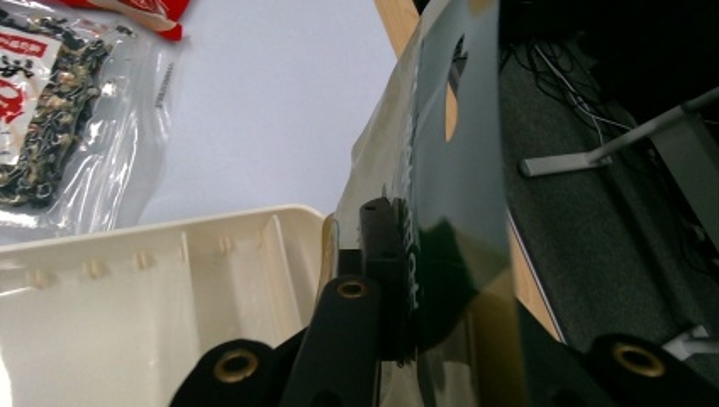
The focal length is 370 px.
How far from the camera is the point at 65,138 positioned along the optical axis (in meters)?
0.238

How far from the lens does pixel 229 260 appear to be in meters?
0.257

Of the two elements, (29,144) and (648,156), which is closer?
(29,144)

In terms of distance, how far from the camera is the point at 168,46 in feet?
0.991

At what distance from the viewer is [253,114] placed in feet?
1.018

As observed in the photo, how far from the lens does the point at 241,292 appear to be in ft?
0.830

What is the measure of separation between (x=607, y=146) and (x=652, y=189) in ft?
1.520

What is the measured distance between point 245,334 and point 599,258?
151.9cm

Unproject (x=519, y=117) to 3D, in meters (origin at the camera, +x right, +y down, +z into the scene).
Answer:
(0.668, -0.356, 1.527)

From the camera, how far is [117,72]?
0.268 meters

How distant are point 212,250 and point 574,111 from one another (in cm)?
185.2

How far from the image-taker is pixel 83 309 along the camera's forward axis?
0.710ft

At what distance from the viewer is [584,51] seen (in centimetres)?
187.5

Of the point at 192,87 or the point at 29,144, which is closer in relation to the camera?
the point at 29,144

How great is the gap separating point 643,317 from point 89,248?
172.9 centimetres

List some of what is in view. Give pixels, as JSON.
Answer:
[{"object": "pouch", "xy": [450, 153]}]

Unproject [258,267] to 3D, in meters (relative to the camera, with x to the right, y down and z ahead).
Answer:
(-0.072, 0.045, 0.263)

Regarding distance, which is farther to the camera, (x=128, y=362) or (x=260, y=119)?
(x=260, y=119)
